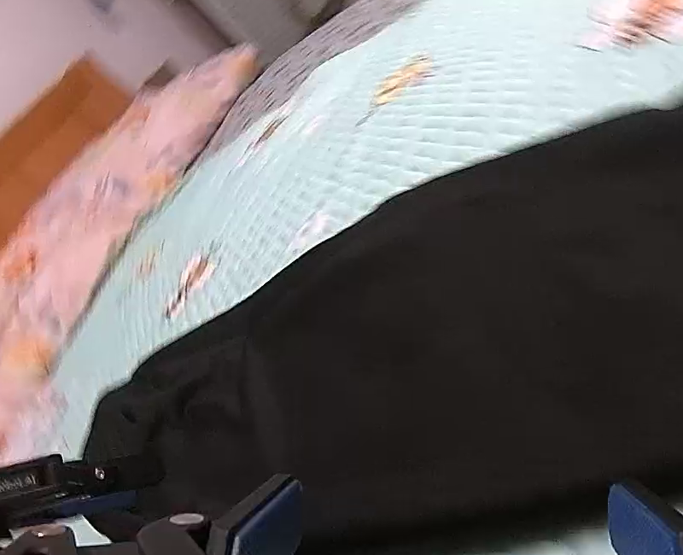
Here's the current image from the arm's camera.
Input: how far away is pixel (580,9) from the black garment at (629,328)
Output: ~39.7 cm
Input: How much farther than the black garment at (629,328) is pixel (122,125) from the camera?
Output: ~162.3 cm
Input: What distance is there between pixel (575,5) and pixel (169,9)?
Output: ~288.2 cm
Input: Measured from the camera, is pixel (2,271) farther than pixel (639,504)? Answer yes or no.
Output: Yes
Input: How do pixel (140,8) and pixel (575,5) compare, which is closer to the camera?
Output: Pixel (575,5)
Input: What is the true 3D distance from pixel (140,8) to pixel (122,125)?
Output: ~131.5 cm
Input: Estimate the distance between the camera and pixel (169,9).
Output: ~293.8 cm
